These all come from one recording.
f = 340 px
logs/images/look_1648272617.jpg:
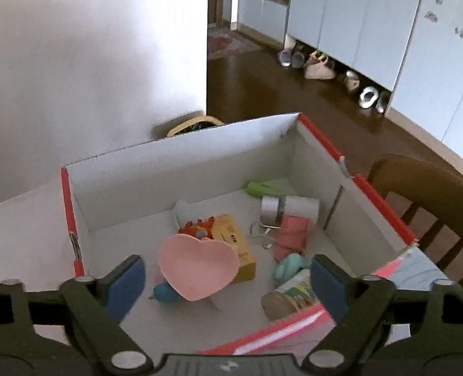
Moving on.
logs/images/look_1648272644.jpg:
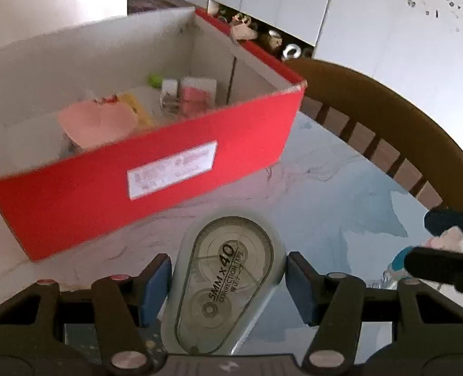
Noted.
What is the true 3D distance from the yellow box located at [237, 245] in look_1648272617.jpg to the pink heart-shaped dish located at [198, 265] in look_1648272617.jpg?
About 5.5 centimetres.
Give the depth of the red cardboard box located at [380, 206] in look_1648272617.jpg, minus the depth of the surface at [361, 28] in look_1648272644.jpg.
-137.1 centimetres.
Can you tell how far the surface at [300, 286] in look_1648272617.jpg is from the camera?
About 30.4 centimetres.
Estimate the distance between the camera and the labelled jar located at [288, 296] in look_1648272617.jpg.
About 29.8 centimetres.
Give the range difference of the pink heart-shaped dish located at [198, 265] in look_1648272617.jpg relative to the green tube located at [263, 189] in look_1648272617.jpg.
About -11.8 centimetres.
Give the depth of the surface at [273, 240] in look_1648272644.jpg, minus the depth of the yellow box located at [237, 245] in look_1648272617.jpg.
-20.0 centimetres.
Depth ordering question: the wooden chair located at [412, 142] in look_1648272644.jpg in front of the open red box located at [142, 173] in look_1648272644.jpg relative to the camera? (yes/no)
No.
